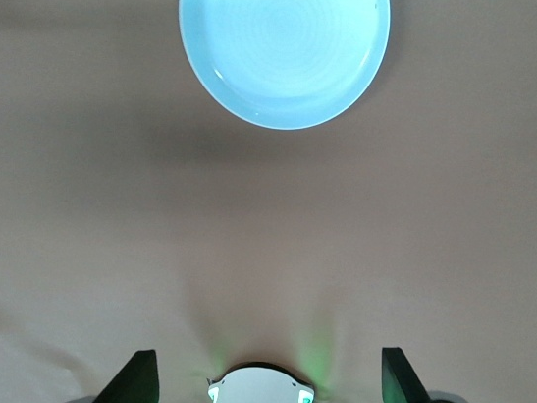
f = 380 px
**Question:** Tell me whether the jaws would still fall short of the pale blue plate at pixel <287, 52> once pushed 10 centimetres along their axis.
**Answer:** yes

**Question:** What would it take, sideways and vertically, for the arm to point at the pale blue plate at pixel <287, 52> in centimetres? Don't use digits.
**Answer:** one centimetre to the right, then nineteen centimetres up

